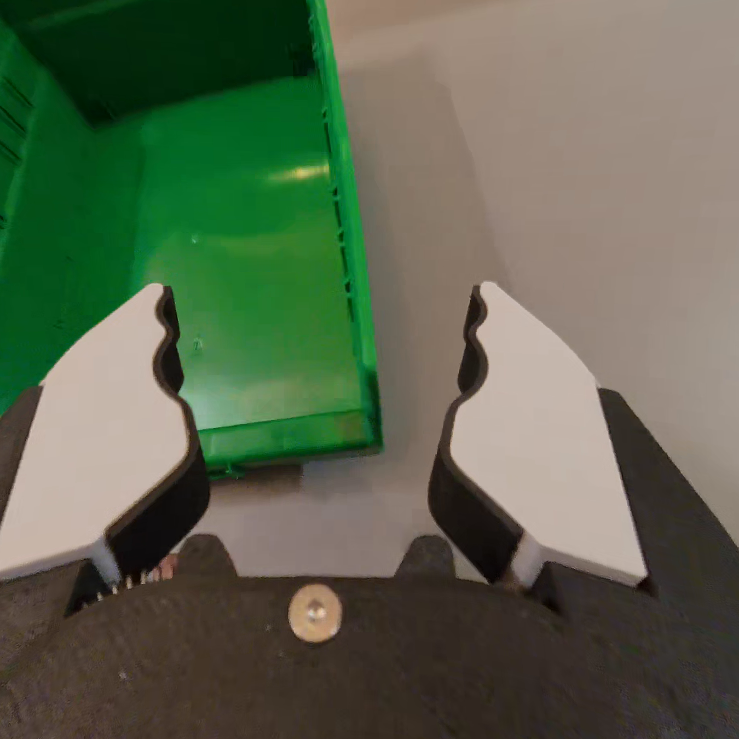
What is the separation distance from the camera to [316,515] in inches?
8.73

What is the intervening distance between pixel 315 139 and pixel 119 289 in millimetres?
165

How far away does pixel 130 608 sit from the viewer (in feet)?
0.17

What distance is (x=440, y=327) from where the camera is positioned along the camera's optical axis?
242mm

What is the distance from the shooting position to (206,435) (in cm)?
18.3

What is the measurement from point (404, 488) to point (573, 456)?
150 millimetres

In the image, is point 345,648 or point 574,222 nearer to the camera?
point 345,648

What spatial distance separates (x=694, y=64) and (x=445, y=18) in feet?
0.54

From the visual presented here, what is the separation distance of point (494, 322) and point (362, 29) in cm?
32.8

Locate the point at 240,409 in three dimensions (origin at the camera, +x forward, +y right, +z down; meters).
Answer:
(0.235, -0.071, 0.020)

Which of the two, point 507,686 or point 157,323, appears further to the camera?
point 157,323

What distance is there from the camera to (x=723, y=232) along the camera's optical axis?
24.2 cm

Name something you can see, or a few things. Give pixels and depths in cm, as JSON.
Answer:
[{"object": "green plastic bin", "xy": [241, 242], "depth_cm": 26.5}, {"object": "pale grey tabletop", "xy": [594, 156], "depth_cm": 26.1}]

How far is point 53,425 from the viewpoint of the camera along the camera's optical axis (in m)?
0.07

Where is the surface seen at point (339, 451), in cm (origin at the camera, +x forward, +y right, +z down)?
(17.5, -1.3, 3.0)

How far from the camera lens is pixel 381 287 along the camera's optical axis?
9.89 inches

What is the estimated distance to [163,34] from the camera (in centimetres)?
26.0
